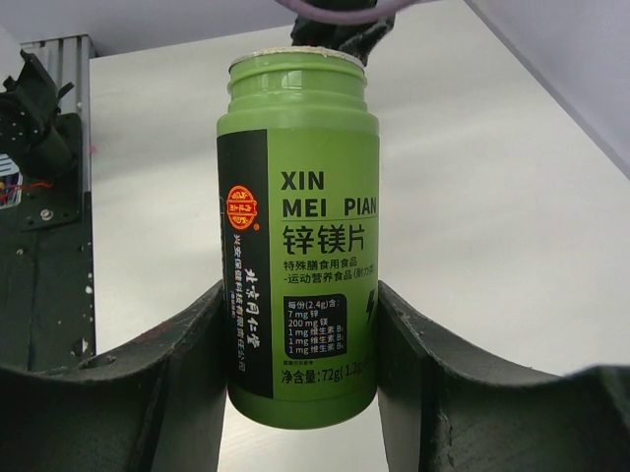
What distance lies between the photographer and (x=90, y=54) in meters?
0.665

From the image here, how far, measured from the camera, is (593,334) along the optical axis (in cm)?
41.4

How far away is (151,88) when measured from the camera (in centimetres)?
61.2

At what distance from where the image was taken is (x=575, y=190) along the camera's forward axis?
51.6 cm

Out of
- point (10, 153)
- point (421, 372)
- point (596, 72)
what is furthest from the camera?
point (596, 72)

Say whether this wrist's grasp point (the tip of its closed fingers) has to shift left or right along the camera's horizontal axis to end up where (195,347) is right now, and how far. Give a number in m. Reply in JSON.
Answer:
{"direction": "left", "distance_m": 0.025}

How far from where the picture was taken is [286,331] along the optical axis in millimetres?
104

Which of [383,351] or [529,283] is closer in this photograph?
[383,351]

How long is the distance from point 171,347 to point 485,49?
766mm

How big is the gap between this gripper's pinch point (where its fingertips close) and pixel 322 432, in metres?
0.269

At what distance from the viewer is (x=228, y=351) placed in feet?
0.378

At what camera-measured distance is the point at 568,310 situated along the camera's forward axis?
0.428 m

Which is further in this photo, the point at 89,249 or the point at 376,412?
the point at 89,249

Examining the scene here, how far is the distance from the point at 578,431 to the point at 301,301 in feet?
0.234

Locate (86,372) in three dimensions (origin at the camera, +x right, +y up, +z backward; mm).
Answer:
(-39, -23, -66)

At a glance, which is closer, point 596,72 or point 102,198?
point 102,198

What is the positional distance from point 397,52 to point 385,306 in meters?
0.659

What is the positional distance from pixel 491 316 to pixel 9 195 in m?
0.612

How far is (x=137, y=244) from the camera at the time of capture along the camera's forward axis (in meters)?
0.466

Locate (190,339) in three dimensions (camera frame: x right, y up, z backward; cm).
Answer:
(-2.9, -2.4, -9.1)

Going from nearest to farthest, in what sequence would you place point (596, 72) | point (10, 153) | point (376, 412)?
point (376, 412) < point (10, 153) < point (596, 72)

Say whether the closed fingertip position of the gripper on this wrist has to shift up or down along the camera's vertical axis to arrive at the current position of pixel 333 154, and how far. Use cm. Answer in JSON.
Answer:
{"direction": "up", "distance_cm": 4.2}

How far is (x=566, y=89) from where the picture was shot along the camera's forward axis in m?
0.616

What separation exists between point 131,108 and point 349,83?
58.4 cm

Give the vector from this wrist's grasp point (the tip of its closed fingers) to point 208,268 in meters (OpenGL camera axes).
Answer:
(-0.121, -0.015, -0.301)

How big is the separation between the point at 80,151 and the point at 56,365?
0.960 ft

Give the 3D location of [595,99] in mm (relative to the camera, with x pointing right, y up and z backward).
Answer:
(423, 211, -575)
